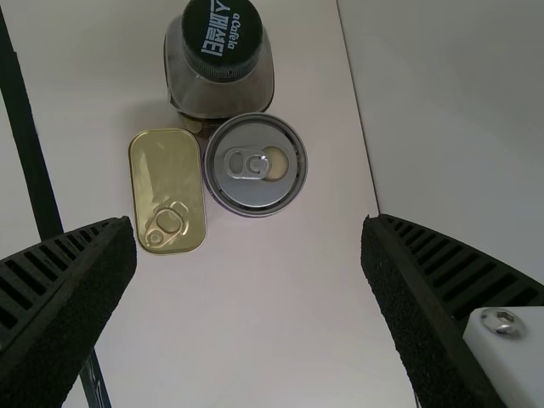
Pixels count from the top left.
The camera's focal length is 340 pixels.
The span of the can at <256, 159> from edge to edge is 5 cm.
The estimated depth of the black cap from the camera is 16 cm.
The range from the camera to the can at <256, 159> is 17 cm.
